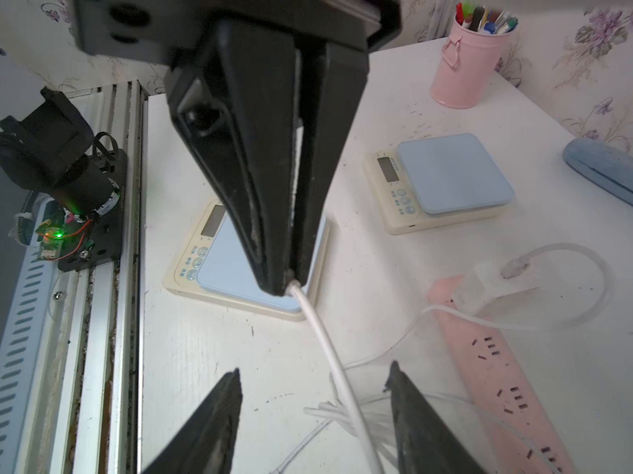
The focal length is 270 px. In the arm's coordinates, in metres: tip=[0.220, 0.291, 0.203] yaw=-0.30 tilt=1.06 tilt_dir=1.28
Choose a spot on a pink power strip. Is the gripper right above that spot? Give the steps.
Pink power strip: pixel (502, 392)
Where the gripper would land: (312, 414)
Offset right in the image ~ 0.171 m
Offset up in the image ~ 0.016 m
Image right, in the arm's axes = (cos(yaw), sin(yaw)) = (cos(-0.30), sin(-0.30)) = (0.955, -0.296)
Image up, in the arm's axes = (-sin(yaw), cos(yaw)) = (0.296, 0.955)
Move = offset right * image right + offset up * image up = 0.171 * (0.955, -0.296) + 0.016 * (0.296, 0.955) = (0.168, -0.035) m
Goal = tip + move = (0.220, 0.291) + (0.168, -0.035) = (0.388, 0.256) m
Length of the move = sqrt(0.168**2 + (-0.035)**2) = 0.172 m
Lined up (within 0.02 m)? 0.172 >= 0.02, so no
